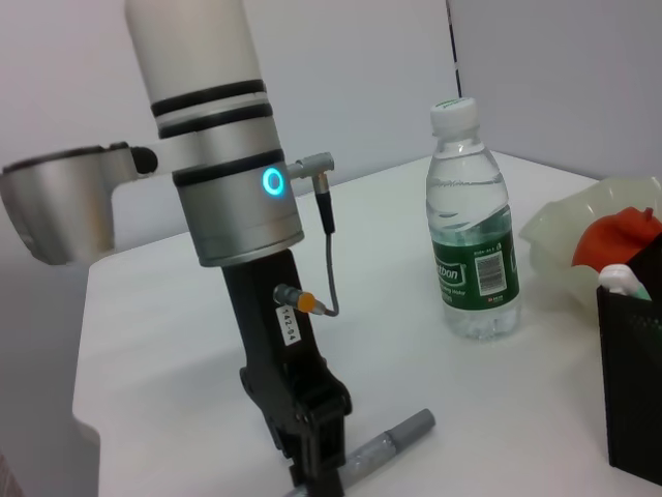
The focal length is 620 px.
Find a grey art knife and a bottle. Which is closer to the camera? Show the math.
Grey art knife: at (389, 440), depth ≈ 38.2 cm
Bottle: at (471, 224), depth ≈ 44.5 cm
Depths: 38.2 < 44.5
Closer: grey art knife
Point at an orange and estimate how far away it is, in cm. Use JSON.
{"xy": [609, 239], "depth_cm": 47.9}
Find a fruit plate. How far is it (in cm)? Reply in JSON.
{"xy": [554, 233], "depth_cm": 53.3}
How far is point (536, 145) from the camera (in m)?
0.850
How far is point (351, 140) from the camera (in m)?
0.971
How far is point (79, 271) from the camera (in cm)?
90.8
